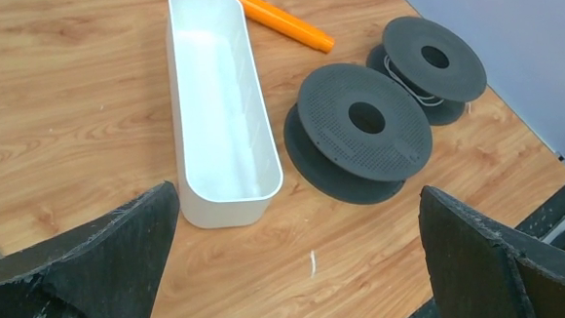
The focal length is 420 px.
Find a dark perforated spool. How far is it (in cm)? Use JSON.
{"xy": [357, 134], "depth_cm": 55.0}
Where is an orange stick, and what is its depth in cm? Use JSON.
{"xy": [260, 10], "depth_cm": 68.9}
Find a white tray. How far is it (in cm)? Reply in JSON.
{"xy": [228, 164], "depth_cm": 53.6}
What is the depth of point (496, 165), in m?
0.71
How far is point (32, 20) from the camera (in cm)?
57.0
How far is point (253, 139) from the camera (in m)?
0.54
